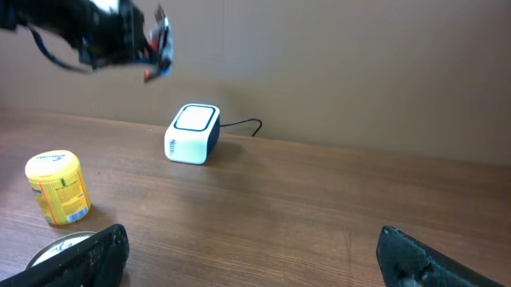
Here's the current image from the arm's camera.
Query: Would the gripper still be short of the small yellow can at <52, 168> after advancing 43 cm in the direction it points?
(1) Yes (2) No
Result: 2
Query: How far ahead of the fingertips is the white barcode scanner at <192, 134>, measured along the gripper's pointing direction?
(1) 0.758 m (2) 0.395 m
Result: 2
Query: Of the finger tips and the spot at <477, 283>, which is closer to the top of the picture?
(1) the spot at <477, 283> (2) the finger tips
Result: 2
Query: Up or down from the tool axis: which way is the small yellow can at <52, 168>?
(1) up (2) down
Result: 2
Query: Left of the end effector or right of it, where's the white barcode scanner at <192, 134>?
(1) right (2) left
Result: 2
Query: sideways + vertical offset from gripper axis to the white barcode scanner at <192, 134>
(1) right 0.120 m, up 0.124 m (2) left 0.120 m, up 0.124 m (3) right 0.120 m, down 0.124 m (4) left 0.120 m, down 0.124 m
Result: 4
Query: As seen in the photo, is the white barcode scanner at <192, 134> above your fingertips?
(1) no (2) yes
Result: 2
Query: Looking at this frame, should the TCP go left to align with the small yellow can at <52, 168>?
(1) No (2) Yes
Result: 2
